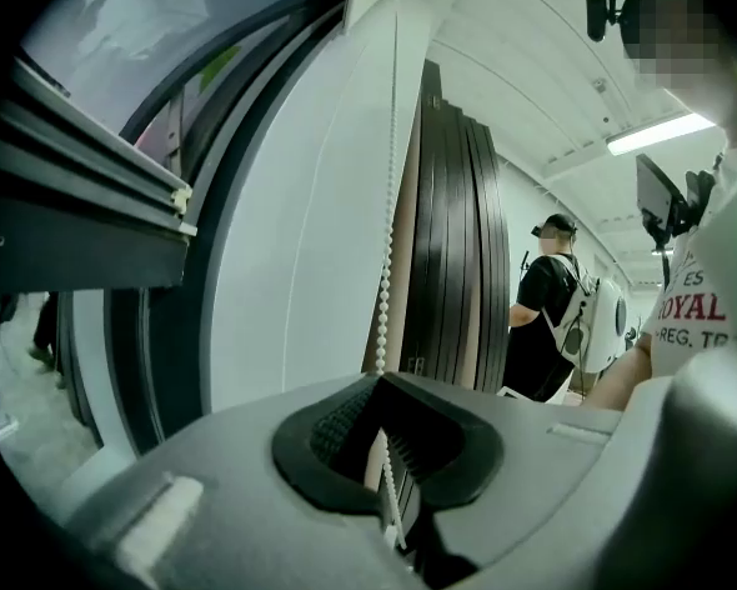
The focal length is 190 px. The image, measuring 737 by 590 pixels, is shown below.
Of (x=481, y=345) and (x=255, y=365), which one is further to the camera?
(x=481, y=345)

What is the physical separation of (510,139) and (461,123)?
1723mm

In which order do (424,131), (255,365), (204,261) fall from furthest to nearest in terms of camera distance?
(424,131) → (255,365) → (204,261)

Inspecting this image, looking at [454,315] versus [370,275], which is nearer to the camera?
[370,275]

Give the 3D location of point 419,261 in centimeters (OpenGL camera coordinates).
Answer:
(9.7, 6.3, -34.9)

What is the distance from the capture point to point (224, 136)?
171 millimetres

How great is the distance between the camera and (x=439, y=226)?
35.8 centimetres

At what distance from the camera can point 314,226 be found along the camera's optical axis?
257 mm

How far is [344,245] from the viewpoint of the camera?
26.9 centimetres

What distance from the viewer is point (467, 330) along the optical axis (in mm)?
495

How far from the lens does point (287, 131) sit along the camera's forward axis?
23.6 cm

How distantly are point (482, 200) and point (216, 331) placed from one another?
0.724m

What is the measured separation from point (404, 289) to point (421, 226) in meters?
0.127

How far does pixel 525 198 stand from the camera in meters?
1.626

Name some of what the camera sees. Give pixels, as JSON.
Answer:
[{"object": "strip light", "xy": [660, 134]}, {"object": "person", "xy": [551, 309]}, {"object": "white backpack", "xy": [602, 325]}]

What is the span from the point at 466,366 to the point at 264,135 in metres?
0.718

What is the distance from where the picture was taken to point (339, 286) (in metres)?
0.271

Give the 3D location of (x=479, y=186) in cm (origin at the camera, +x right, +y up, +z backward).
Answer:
(34.7, 33.8, -48.5)
